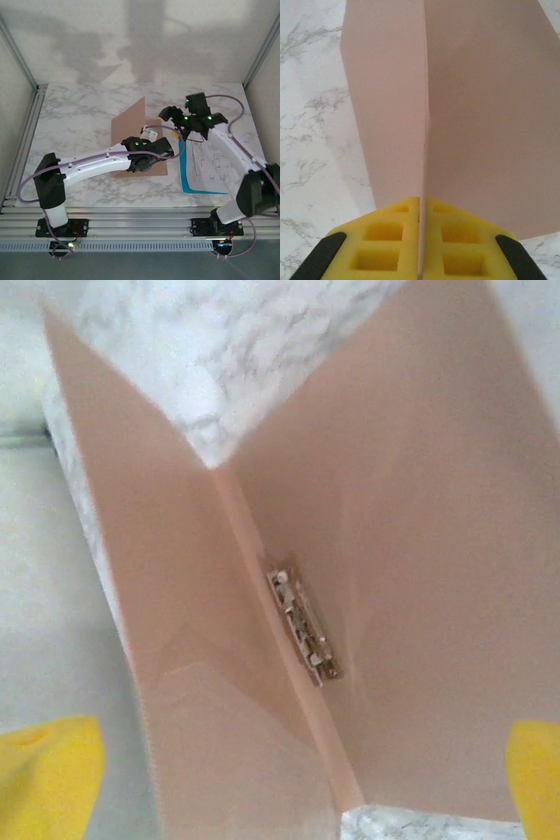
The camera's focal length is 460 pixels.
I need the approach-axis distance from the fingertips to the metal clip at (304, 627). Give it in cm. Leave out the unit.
24.3
